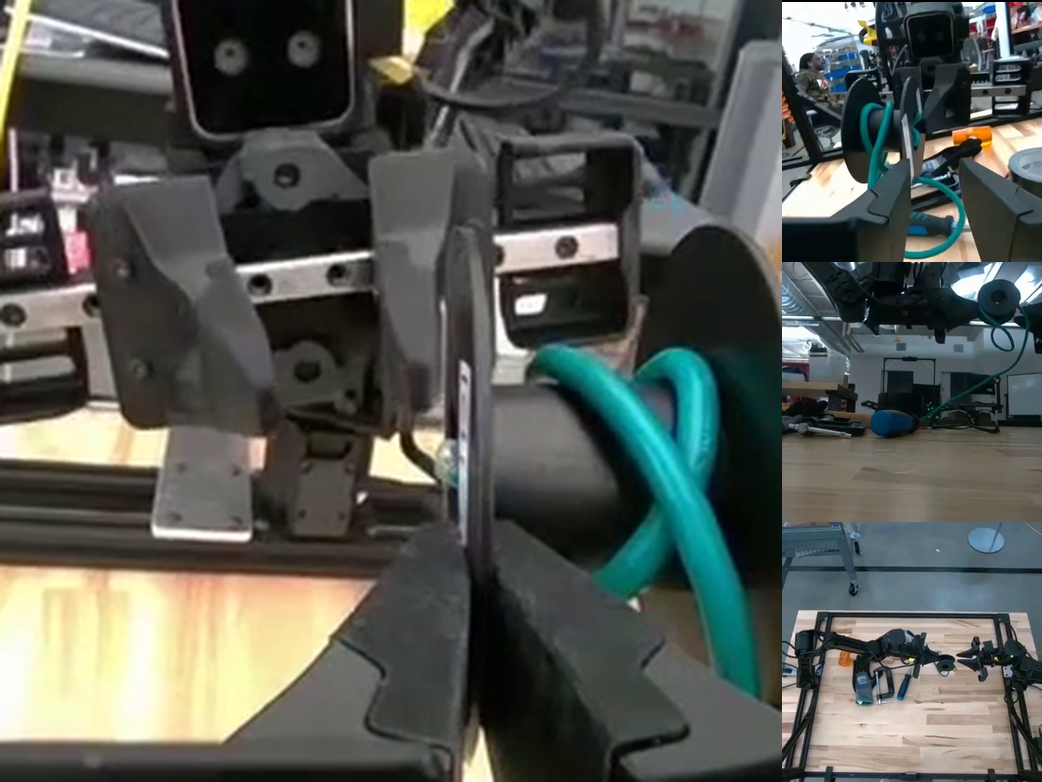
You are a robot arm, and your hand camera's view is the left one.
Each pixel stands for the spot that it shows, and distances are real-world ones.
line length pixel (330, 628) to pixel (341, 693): 0.388 metres
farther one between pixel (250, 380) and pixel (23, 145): Pixel (23, 145)
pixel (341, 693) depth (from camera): 0.064 metres
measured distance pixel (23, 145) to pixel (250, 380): 0.751 metres
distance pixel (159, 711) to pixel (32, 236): 0.225 metres
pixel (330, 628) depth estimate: 0.440 metres
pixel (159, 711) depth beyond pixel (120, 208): 0.166 metres
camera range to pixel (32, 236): 0.223 metres
